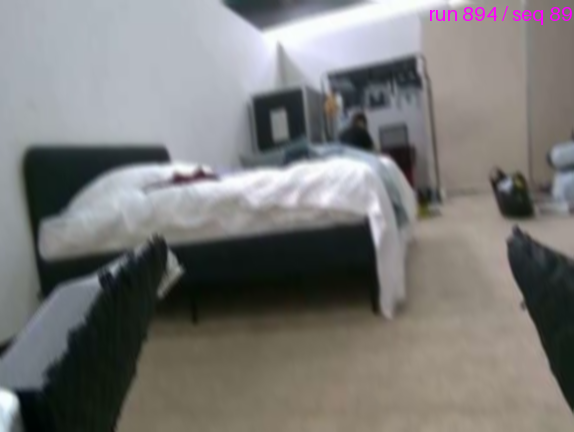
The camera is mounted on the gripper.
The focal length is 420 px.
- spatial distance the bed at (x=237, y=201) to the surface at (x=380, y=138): 4.07 metres
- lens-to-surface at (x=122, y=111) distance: 3.46 metres
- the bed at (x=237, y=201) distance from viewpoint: 2.11 metres
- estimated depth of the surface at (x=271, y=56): 7.29 metres
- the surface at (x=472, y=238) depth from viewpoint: 2.98 metres
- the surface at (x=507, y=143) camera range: 5.41 metres
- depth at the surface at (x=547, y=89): 5.25 metres
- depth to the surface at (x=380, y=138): 5.80 metres
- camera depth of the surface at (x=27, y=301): 2.44 metres
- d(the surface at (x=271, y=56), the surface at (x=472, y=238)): 5.07 metres
